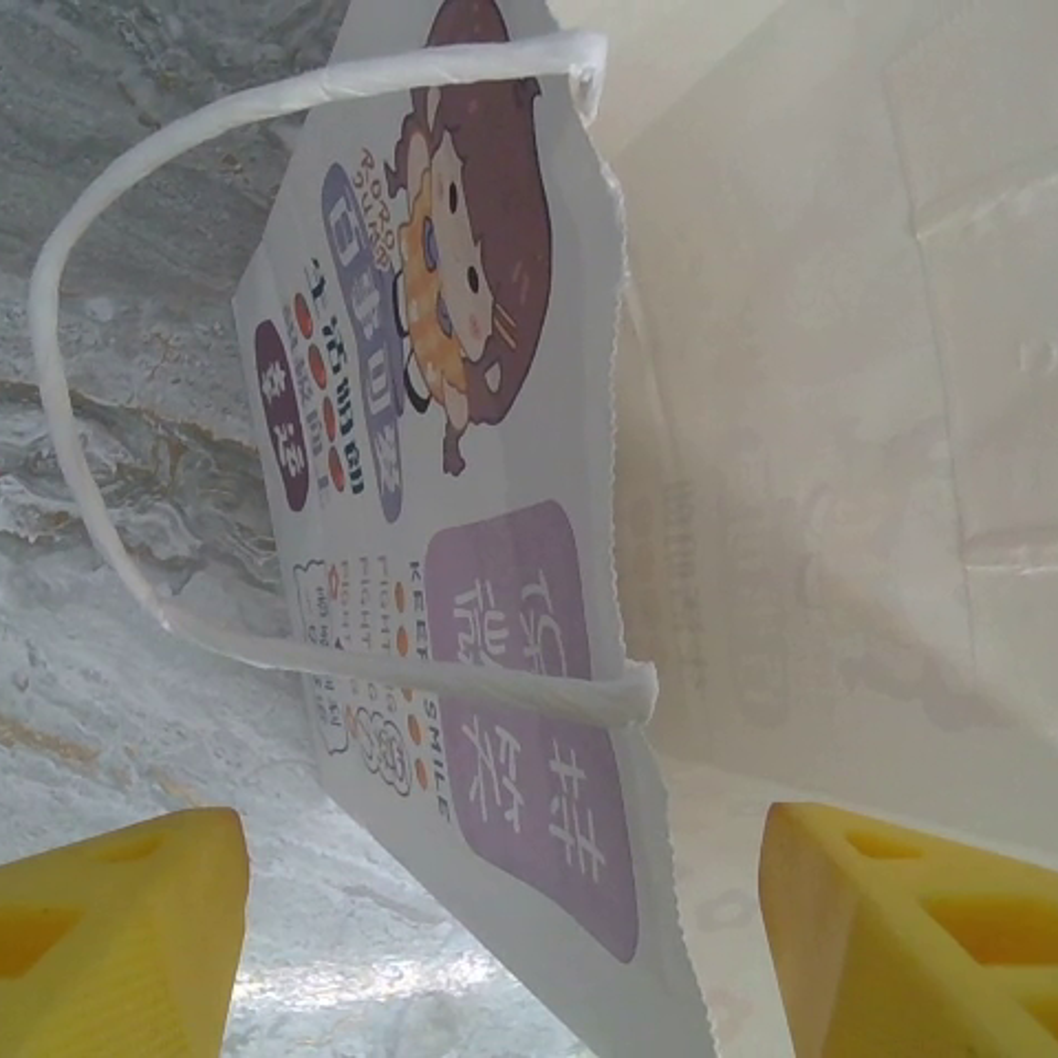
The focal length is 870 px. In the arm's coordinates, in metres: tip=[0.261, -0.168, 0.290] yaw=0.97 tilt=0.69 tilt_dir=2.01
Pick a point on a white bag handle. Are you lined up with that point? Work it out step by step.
White bag handle: pixel (607, 704)
Where the gripper would land if lowered straight down: (237, 704)
Offset right in the image ≈ 0.013 m
Offset up in the image ≈ 0.016 m
Image right, in the arm's axes = (cos(yaw), sin(yaw)) = (cos(0.97), sin(0.97)) = (0.565, 0.825)
Image up, in the arm's axes = (-sin(yaw), cos(yaw)) = (-0.825, 0.565)
Move = offset right × image right + offset up × image up = 0.013 × (0.565, 0.825) + 0.016 × (-0.825, 0.565) = (-0.006, 0.020) m
Goal = tip + move = (0.261, -0.168) + (-0.006, 0.020) = (0.255, -0.148) m
Distance to move = √((-0.006)² + 0.020²) = 0.021 m
Lined up (within 0.02 m)? 0.021 ≥ 0.02, so no
